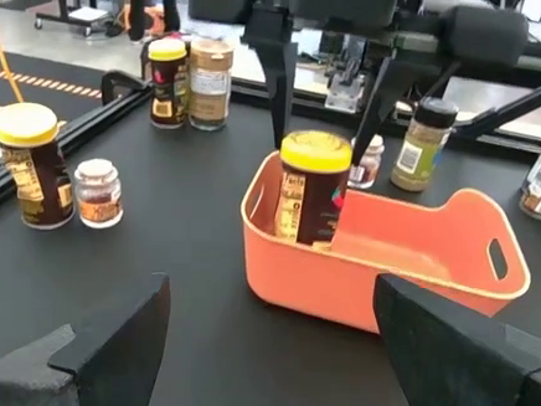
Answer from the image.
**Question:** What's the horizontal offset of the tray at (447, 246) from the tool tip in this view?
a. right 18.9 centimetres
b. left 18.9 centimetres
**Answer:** a.

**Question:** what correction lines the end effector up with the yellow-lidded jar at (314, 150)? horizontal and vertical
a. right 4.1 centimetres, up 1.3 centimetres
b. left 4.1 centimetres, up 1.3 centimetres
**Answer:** a.

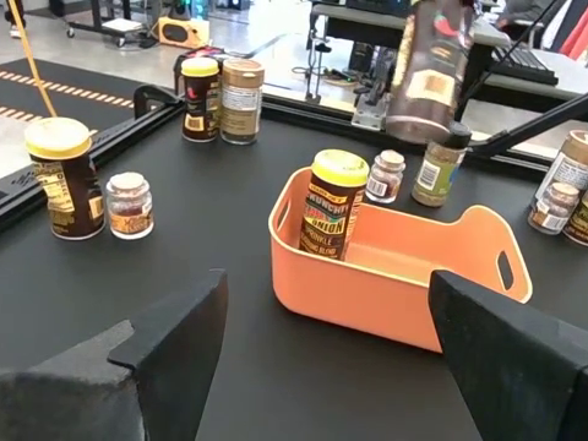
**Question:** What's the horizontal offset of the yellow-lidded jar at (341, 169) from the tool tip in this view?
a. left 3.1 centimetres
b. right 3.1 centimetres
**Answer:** b.

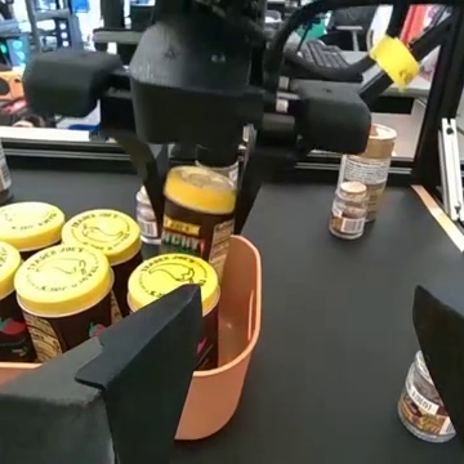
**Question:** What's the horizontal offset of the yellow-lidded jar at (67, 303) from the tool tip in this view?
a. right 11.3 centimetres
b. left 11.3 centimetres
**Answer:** b.

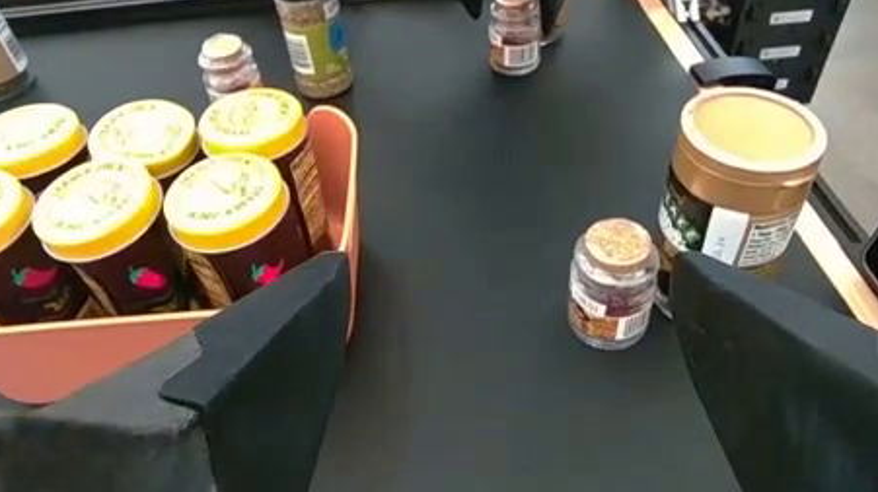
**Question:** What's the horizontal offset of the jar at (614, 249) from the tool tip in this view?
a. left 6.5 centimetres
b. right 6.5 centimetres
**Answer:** b.

